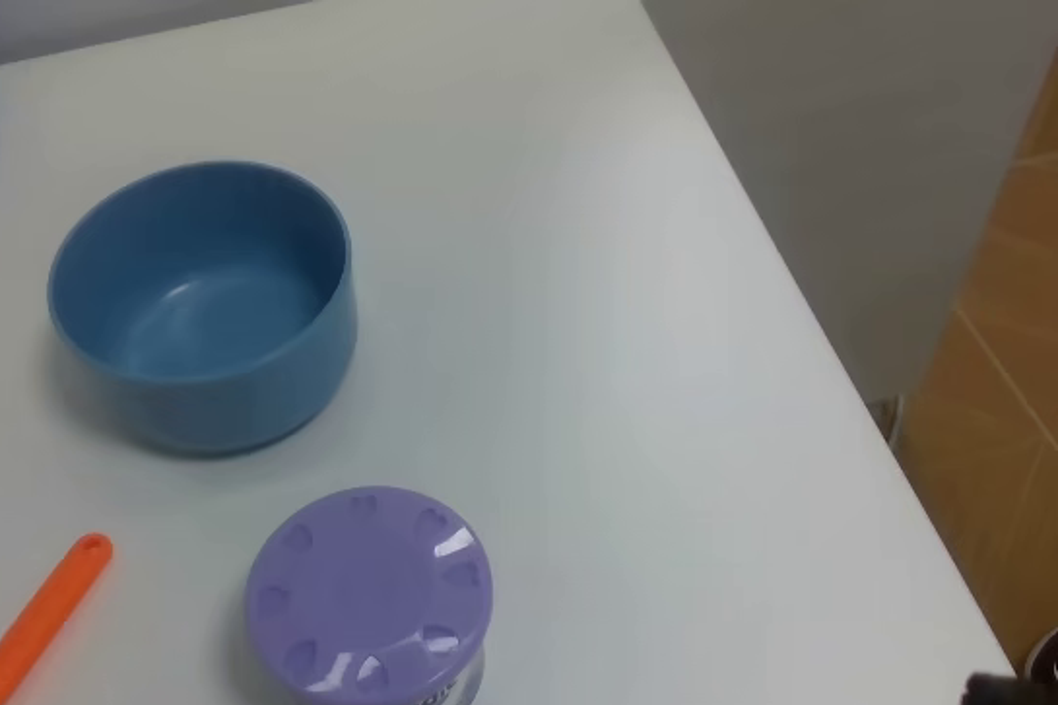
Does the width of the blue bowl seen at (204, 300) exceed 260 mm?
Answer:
No.
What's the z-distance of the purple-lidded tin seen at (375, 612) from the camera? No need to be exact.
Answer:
355 mm.
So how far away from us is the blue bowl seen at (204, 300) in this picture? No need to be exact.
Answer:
497 mm.
